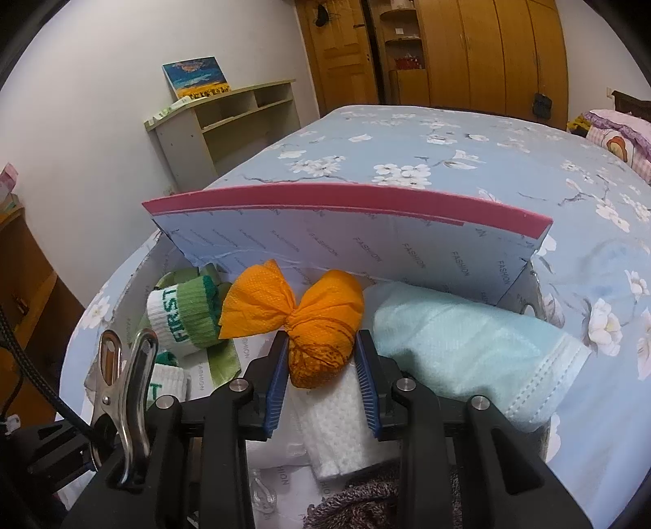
Operator: Estimate how far from the lens the white textured cloth near x=338, y=431 is. Give it in centimeters.
Robot: 9.7
Operator: Measure the pale blue face mask near x=468, y=346 to the floral bedspread near x=468, y=162, straight line. Give it in centimeters.
Robot: 38.7
Operator: Determine whether the pale blue face mask near x=468, y=346 or the floral bedspread near x=468, y=162 is closer to the camera.
Robot: pale blue face mask
Operator: Find the depth of the spot at pixel x=141, y=189. Give it in centimeters.
Robot: 107.0
Operator: What's the length of the vector from the white textured cloth near x=338, y=431 to the spot at pixel x=344, y=261? Give it in centimeters.
Robot: 10.1
Operator: Is it more than 20 centimeters from the camera to the spot at pixel x=296, y=474?
Robot: no
